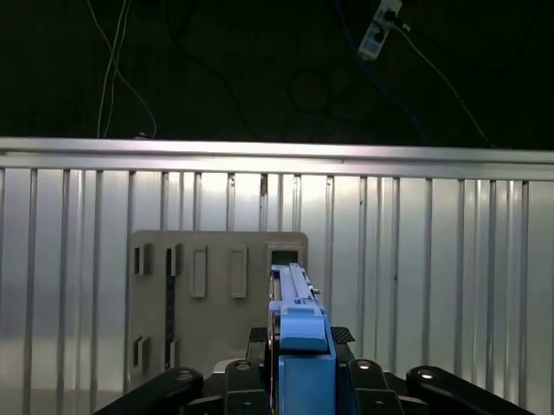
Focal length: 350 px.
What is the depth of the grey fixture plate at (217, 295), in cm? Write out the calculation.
Real size ≈ 15.2 cm
Edges: (218, 232), (218, 361)
Size in pixels = 361 - 232 = 129 px
Depth = focal length * real size / size in pixels = 350 * 15.2 / 129 = 41.2 cm
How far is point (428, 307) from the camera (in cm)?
41.1
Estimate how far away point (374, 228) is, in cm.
41.3
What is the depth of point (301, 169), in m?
0.41
